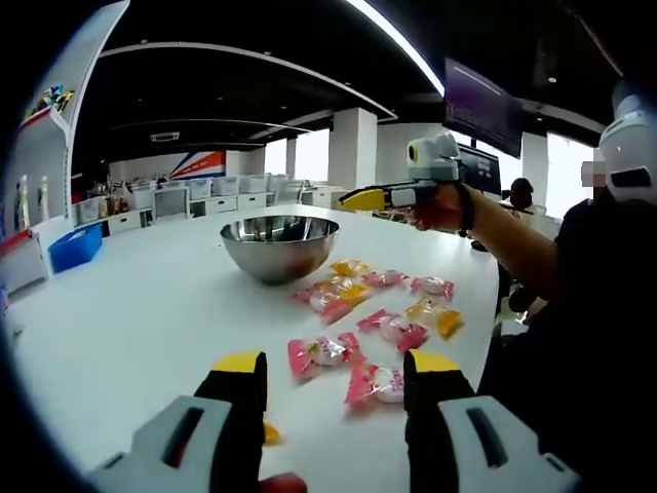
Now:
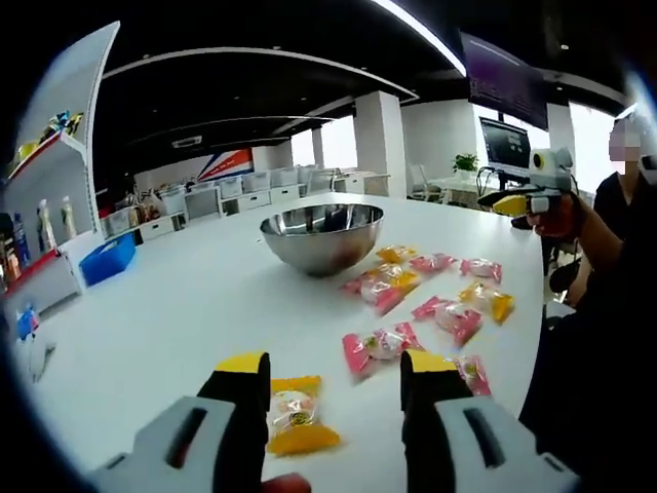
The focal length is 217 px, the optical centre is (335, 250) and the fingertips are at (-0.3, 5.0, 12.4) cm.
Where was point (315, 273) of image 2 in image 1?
[269, 281]
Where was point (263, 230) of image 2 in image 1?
[223, 235]
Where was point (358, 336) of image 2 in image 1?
[302, 342]
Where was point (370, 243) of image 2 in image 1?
[323, 256]
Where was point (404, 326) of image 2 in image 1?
[348, 335]
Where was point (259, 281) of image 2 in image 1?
[216, 285]
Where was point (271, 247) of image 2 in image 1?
[229, 252]
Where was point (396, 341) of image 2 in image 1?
[337, 349]
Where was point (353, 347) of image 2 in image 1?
[297, 352]
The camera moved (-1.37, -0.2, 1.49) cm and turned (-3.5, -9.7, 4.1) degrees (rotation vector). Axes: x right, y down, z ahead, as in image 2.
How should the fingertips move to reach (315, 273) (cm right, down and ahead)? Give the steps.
Match in image 1: (269, 281)
Lens distortion: small
With the camera's turn undone = (269, 281) rotated by (3.5, 9.7, -4.1) degrees = (310, 270)
Disparity in x = 310 - 315 = -5 px, too small to triangulate
Estimated depth: about 32.0 cm
Right of the camera = (x - centre x) * depth / focal length = (315 - 335) * 32.0 / 217 = -2.9 cm
Down from the camera = (y - centre y) * depth / focal length = (273 - 250) * 32.0 / 217 = 3.4 cm
Offset = (right, down, depth) - fingertips = (-2.9, 3.4, 32.0) - (-0.3, 5.0, 12.4) = (-2.6, -1.6, 19.6) cm
Between the fingers? no
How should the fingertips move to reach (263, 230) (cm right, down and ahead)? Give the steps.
Match in image 1: (223, 235)
Lens distortion: small
With the camera's turn undone = (223, 235) rotated by (3.5, 9.7, -4.1) degrees = (265, 229)
Disparity in x = 265 - 263 = 2 px, too small to triangulate
Estimated depth: about 32.3 cm
Right of the camera: about -11.2 cm
Down from the camera: about -3.1 cm
Offset = (right, down, depth) - fingertips = (-11.2, -3.1, 32.3) - (-0.3, 5.0, 12.4) = (-10.9, -8.1, 19.9) cm
Between the fingers? no
